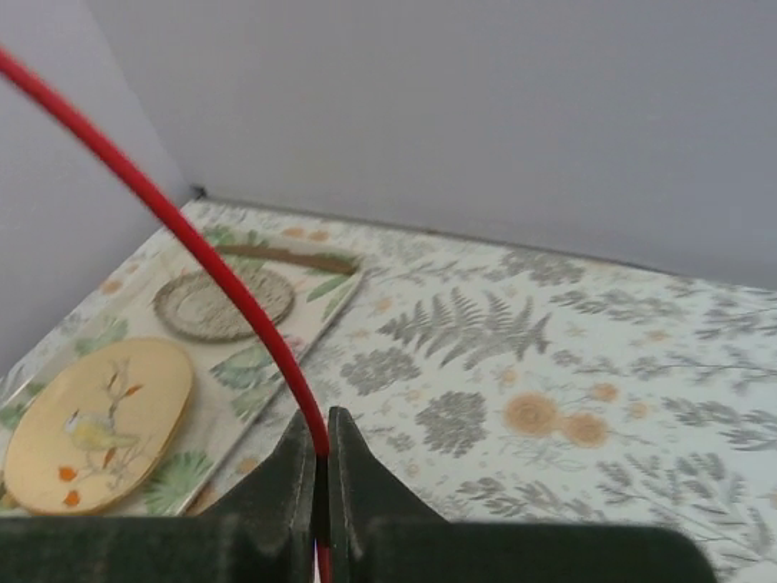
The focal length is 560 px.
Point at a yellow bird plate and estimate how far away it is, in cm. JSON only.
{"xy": [98, 429], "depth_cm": 55.4}
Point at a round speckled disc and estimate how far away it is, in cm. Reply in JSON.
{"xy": [193, 307], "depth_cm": 64.2}
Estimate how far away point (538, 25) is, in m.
0.427
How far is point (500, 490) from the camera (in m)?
0.404
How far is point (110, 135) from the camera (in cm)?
77.8
